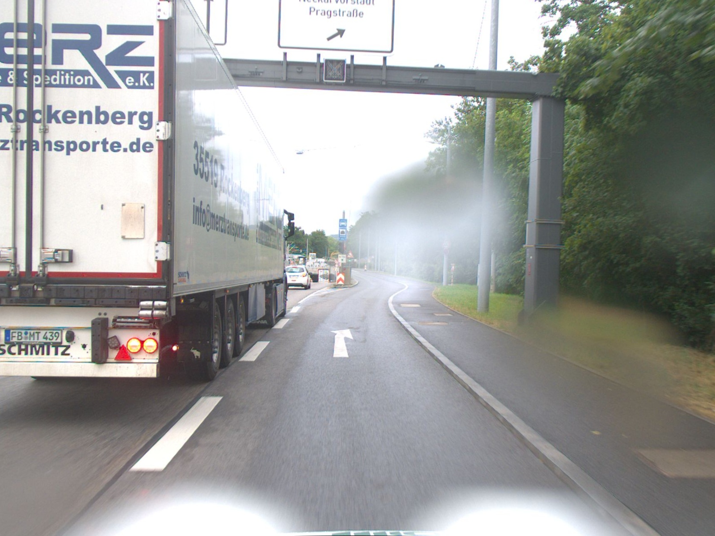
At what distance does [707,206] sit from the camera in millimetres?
12484

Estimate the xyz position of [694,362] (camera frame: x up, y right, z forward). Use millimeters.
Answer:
(-1450, 5420, 11655)

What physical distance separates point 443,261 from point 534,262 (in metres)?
47.4

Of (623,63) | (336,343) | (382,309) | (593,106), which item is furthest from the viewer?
(382,309)

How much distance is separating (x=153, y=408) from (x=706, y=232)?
10.6 metres

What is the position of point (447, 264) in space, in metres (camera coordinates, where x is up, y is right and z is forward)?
(0.30, 8.02, 64.24)

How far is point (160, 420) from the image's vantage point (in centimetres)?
694

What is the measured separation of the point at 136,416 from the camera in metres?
7.15

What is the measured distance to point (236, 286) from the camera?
10.7m

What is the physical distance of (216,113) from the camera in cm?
869

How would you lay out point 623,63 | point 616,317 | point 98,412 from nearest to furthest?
1. point 623,63
2. point 98,412
3. point 616,317

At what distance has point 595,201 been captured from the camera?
51.2ft

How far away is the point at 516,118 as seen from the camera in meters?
30.6

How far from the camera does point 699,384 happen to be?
9.03 metres

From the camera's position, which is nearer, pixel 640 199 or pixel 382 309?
pixel 640 199

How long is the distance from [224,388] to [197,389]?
1.08ft

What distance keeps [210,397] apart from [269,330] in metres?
8.28

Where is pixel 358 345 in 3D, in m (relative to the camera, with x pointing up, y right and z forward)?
(-1.41, 0.02, 13.88)

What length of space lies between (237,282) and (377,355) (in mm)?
2967

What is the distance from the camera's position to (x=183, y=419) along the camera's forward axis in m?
7.03

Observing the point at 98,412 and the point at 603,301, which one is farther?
the point at 603,301

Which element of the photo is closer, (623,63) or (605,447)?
(605,447)

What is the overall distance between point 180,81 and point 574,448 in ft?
15.3
